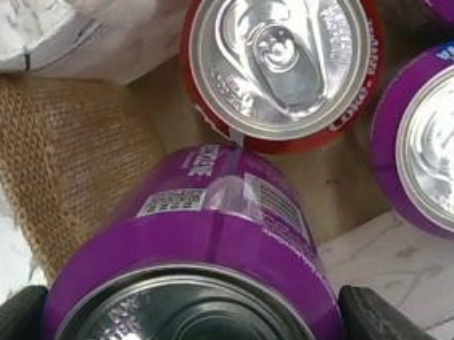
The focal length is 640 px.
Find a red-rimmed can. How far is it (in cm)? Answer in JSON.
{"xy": [279, 39], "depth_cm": 18.7}
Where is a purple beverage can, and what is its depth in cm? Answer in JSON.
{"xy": [193, 324], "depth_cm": 11.5}
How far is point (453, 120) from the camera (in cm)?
18.8
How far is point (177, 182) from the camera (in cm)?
15.5
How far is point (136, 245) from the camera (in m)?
0.12
